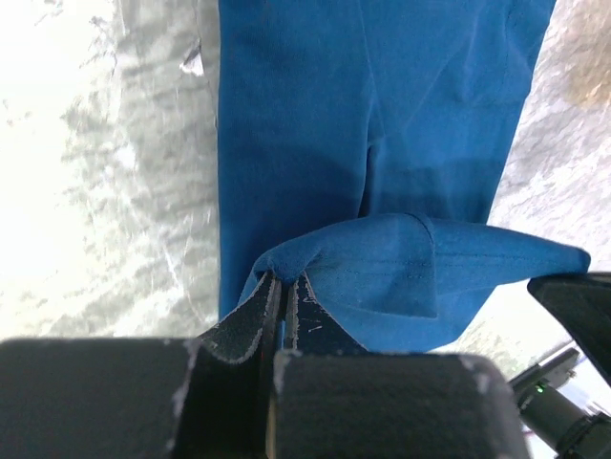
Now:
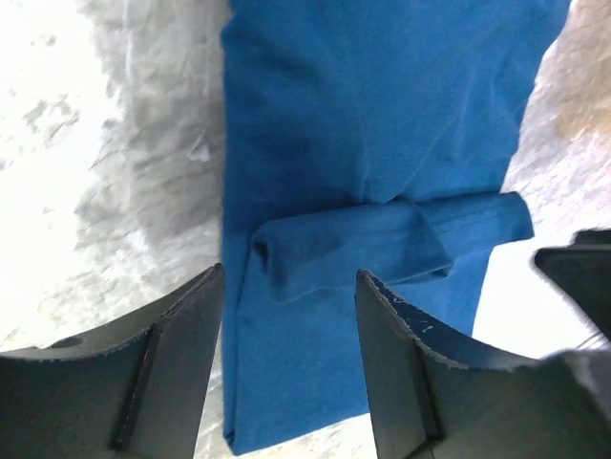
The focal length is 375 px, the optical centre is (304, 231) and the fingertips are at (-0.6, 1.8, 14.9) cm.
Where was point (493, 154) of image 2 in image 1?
[504, 96]
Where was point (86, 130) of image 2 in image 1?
[72, 24]
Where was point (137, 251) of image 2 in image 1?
[128, 170]
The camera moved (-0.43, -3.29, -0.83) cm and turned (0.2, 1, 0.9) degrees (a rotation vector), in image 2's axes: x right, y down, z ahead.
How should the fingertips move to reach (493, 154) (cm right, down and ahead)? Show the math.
Same point in image 1: (504, 96)
Lens distortion: small
Corrected for the turn = (504, 96) rotated by (-0.2, -1, -0.9) degrees = (493, 96)
Shift in y = 96 - 154 = -58 px
Pixels from centre = 96 - 231 = -135 px
Depth = (focal length · move down - pixels from centre · move ahead) / shift = (375 · (-3.29) - (-135) · (-0.83)) / (-58) = (-1233.75 - 112.05) / (-58) = -1345.8 / (-58) = 23.2 cm
Right of the camera ≈ 11.9 cm
Down from the camera ≈ -4.8 cm
From the fingertips = (right, down, depth) - fingertips = (11.9, -4.8, 23.2) - (-0.6, 1.8, 14.9) = (12.5, -6.6, 8.3) cm
Would the fingertips close on that exact spot? no
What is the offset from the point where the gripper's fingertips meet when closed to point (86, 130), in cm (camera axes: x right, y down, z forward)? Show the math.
Same point in image 1: (72, 24)
Lens distortion: small
Corrected for the turn = (72, 24) rotated by (-0.2, -1, -0.9) degrees = (60, 27)
Shift in y = 27 - 130 = -103 px
Pixels from centre = 27 - 231 = -204 px
Depth = (focal length · move down - pixels from centre · move ahead) / shift = (375 · (-3.29) - (-204) · (-0.83)) / (-103) = (-1233.75 - 169.32) / (-103) = -1403.07 / (-103) = 13.6 cm
Right of the camera = (x - centre x) · depth / focal length = (86 - 304) · 13.6 / 375 = -7.9 cm
Down from the camera = (y - centre y) · depth / focal length = (130 - 231) · 13.6 / 375 = -3.7 cm
From the fingertips = (right, down, depth) - fingertips = (-7.9, -3.7, 13.6) - (-0.6, 1.8, 14.9) = (-7.3, -5.5, -1.3) cm
Would the fingertips close on that exact spot? no
